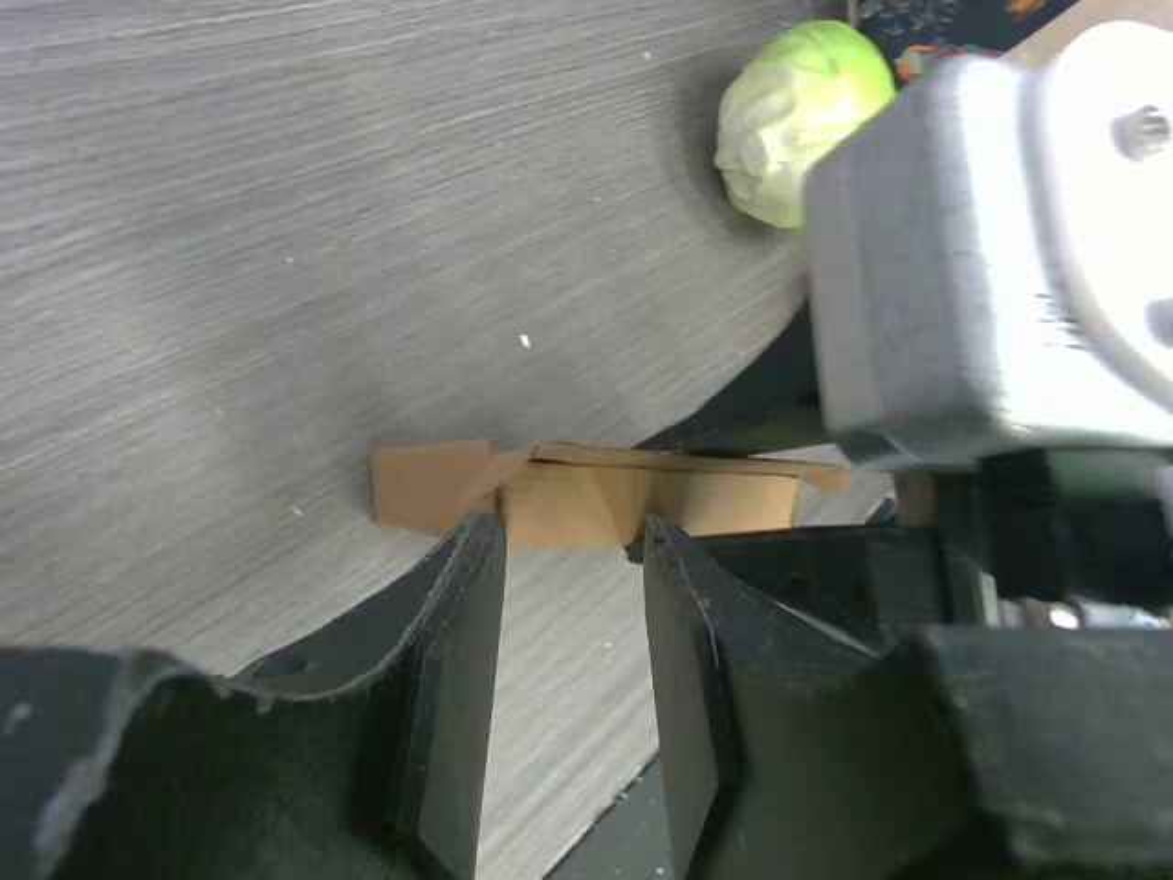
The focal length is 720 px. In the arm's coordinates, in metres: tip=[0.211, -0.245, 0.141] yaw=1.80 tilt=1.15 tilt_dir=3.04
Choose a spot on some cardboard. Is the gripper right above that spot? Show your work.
Cardboard: pixel (559, 494)
Spot straight below the gripper: (357, 545)
Offset right in the picture: about 0.026 m
Offset up in the picture: about 0.013 m
Picture right, in the arm's axes = (cos(yaw), sin(yaw)) = (cos(1.80), sin(1.80)) = (-0.227, 0.974)
Picture up, in the arm's axes = (-sin(yaw), cos(yaw)) = (-0.974, -0.227)
Move = offset right * picture right + offset up * picture up = 0.026 * (-0.227, 0.974) + 0.013 * (-0.974, -0.227) = (-0.019, 0.022) m
New position = tip + move = (0.211, -0.245) + (-0.019, 0.022) = (0.192, -0.223) m
Length of the move = sqrt((-0.019)^2 + 0.022^2) = 0.029 m
Lined up (within 0.02 m)? 0.029 >= 0.02, so no
